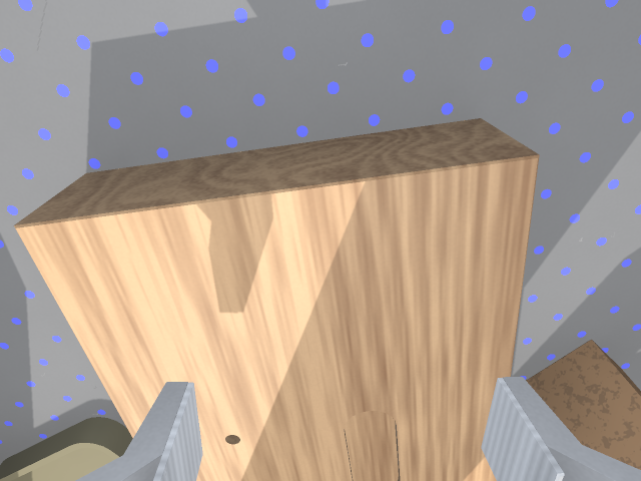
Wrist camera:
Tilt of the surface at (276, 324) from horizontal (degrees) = 0
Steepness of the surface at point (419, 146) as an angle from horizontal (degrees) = 90
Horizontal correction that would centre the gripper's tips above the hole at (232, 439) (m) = 0.048
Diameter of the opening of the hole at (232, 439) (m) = 0.005
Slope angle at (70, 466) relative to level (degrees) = 0
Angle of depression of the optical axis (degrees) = 61
